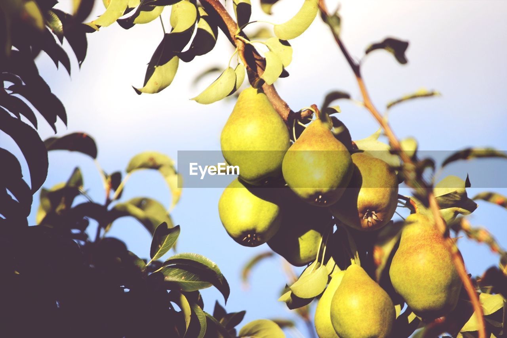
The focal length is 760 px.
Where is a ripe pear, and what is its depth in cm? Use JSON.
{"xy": [424, 269], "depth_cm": 67.3}
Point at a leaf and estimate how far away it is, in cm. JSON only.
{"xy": [204, 268], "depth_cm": 73.8}
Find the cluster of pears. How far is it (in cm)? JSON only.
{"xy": [322, 201], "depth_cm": 68.5}
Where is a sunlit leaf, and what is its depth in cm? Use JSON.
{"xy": [218, 88], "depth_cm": 74.0}
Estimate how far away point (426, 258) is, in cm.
67.8
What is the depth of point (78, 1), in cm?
63.9
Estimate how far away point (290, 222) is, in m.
0.748
